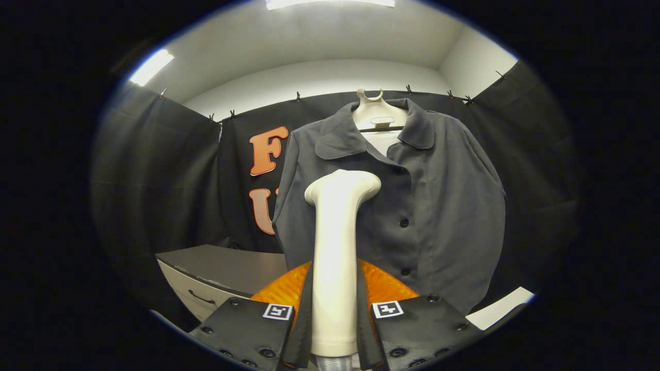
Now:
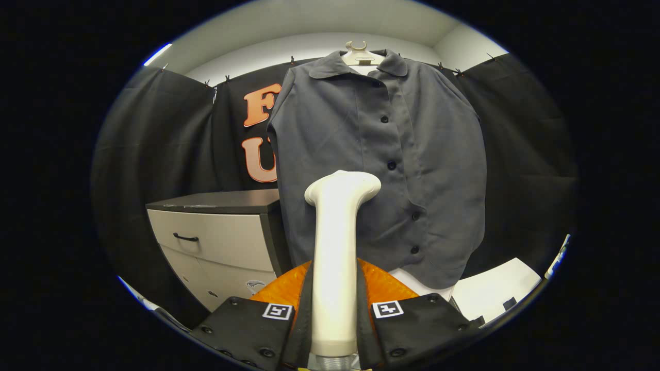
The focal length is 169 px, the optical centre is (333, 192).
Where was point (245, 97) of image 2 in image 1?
[251, 139]
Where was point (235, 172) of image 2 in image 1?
[243, 220]
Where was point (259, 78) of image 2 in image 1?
[264, 117]
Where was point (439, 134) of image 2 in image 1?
[462, 228]
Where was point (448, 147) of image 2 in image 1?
[469, 242]
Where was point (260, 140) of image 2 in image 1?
[267, 192]
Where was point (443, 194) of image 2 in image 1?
[453, 289]
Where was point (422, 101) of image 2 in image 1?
[449, 186]
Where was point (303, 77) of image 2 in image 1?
[309, 152]
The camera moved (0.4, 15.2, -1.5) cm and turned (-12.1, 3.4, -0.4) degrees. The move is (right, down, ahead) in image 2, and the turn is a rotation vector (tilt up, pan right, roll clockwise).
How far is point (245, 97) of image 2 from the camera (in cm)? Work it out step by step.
Same point in image 1: (251, 139)
Lens distortion: too large to triangulate
Depth: about 87.1 cm
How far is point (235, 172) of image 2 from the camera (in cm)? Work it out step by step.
Same point in image 1: (243, 220)
Lens distortion: too large to triangulate
Depth: about 97.1 cm
